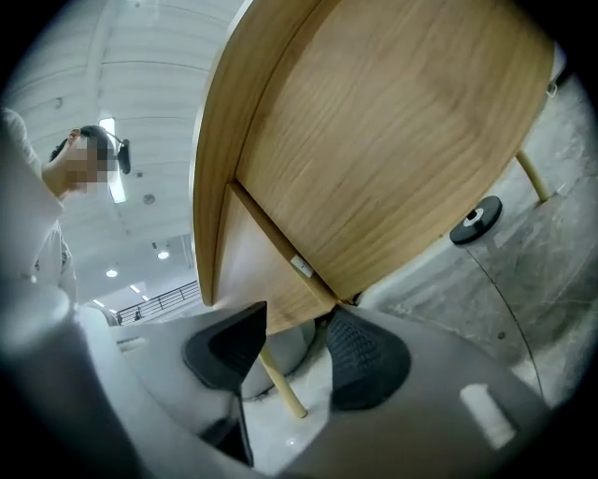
Could you estimate how far the surface at 189,274 is from the camera?
A. 11ft B. 6ft C. 37ft D. 20ft
=> D
Need depth of the surface at 187,300 from the camera.
A. 36ft B. 25ft C. 18ft D. 51ft
=> C
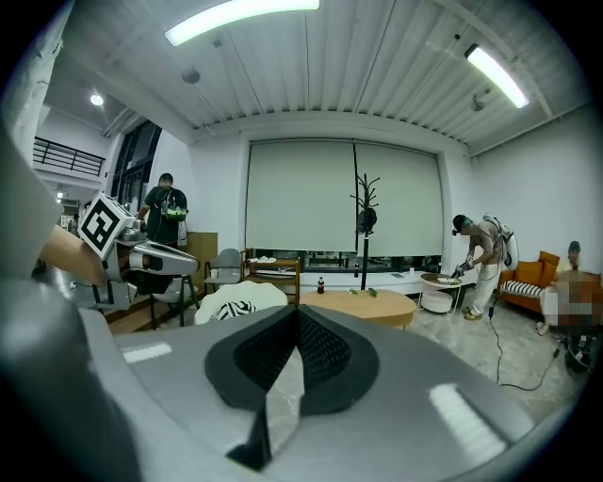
Could you estimate how far the surface at 384,222 is from the camera?
A. 17ft B. 7ft C. 28ft D. 11ft
=> B
Need depth of the surface at 379,207 from the camera.
A. 4ft B. 11ft C. 7ft D. 3ft
=> C
